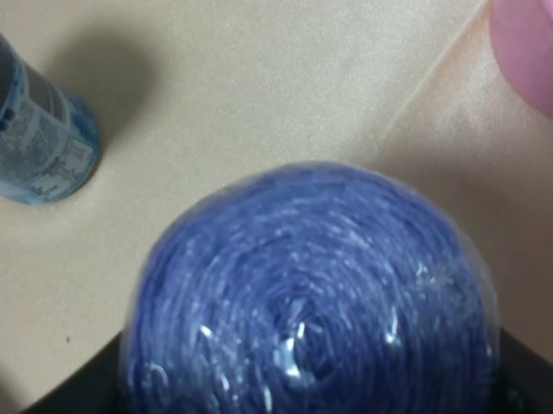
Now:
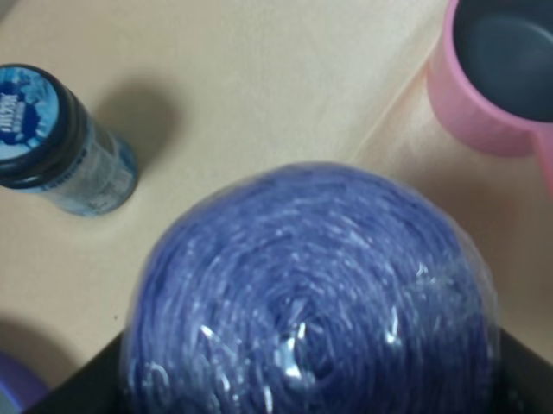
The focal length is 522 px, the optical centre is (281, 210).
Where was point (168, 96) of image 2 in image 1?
[142, 45]
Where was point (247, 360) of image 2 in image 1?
moved
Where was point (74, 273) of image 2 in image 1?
[17, 280]
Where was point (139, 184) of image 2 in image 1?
[103, 161]
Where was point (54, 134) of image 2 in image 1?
out of view
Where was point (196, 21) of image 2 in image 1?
out of view
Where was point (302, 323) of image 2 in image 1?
moved
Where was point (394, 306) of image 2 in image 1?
moved
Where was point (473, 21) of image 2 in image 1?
out of view
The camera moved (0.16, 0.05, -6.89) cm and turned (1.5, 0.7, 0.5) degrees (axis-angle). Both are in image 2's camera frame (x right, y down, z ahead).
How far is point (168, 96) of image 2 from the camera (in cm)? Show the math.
Same point in image 1: (142, 45)
Lens distortion: small
Corrected for the turn = (142, 45) rotated by (-1.5, -0.7, -0.5) degrees = (135, 61)
Disparity in y = 61 - 96 = -35 px
Pixels from centre = 61 - 210 = -149 px
Depth = (focal length * move down - pixels from centre * move ahead) / disparity = (522 * 0.05 - (-149) * (-6.89)) / (-35) = (26.1 - 1026.61) / (-35) = -1000.51 / (-35) = 28.6 cm
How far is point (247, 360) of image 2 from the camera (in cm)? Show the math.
Same point in image 1: it moved, so can't triangulate
Estimated depth ≈ 7.2 cm
